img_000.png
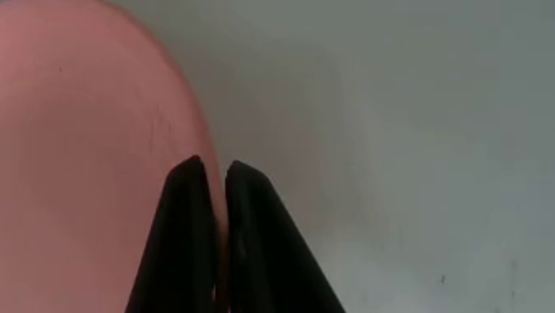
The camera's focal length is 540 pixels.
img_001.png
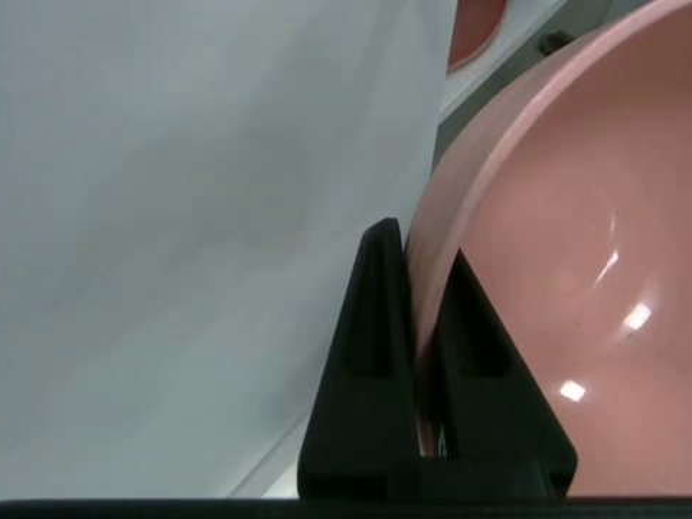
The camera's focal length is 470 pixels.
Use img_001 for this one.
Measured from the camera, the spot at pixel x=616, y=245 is 148 mm away.
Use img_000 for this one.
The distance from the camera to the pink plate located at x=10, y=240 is 157 mm.
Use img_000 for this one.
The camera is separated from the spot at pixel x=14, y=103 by 161 mm.
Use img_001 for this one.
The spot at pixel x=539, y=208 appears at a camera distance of 136 mm.
